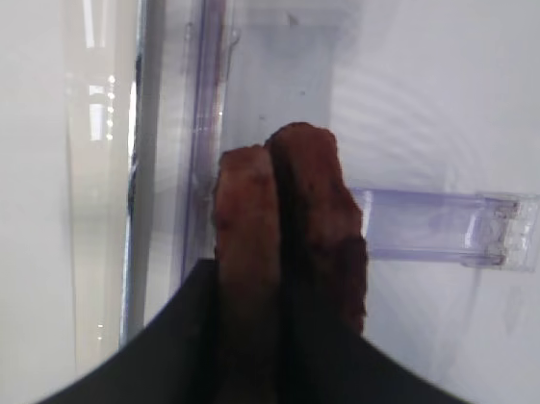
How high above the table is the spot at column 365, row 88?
Its height is 0.0 centimetres.

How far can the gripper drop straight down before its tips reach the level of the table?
The tips are 8.4 centimetres up.

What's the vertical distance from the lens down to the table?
It's 19.4 centimetres up.

